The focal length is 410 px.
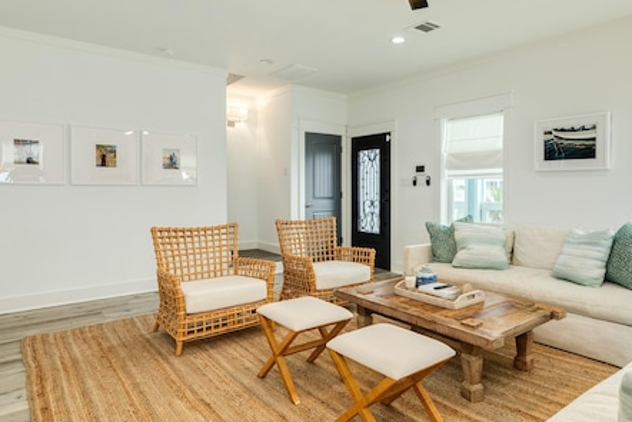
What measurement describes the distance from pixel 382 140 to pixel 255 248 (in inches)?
120

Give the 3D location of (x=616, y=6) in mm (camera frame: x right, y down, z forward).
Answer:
(2492, -1693, 3063)

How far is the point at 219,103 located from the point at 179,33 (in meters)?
1.26

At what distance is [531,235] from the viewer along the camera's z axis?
11.9 ft

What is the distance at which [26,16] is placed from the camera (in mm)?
3858

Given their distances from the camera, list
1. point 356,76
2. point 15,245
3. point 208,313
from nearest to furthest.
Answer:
1. point 208,313
2. point 15,245
3. point 356,76

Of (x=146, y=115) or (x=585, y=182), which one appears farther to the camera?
(x=146, y=115)

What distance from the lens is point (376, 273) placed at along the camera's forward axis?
5628 mm

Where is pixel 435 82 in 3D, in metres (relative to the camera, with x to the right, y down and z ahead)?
(1.54, -1.64, 5.02)

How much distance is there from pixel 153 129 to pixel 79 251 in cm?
150

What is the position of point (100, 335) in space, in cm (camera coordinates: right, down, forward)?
(-168, 98, 351)

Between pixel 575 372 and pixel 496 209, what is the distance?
7.75ft

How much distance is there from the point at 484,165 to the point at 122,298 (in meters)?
4.23

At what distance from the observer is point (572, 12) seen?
320cm

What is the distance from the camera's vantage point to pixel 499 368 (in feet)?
8.47

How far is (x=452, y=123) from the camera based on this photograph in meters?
4.90

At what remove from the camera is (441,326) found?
7.19 ft

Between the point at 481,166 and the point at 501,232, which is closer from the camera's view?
the point at 501,232

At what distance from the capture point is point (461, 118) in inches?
187

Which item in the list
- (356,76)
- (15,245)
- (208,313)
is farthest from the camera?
(356,76)

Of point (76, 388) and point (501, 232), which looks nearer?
point (76, 388)

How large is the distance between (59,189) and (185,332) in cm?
242

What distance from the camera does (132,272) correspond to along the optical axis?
15.9ft
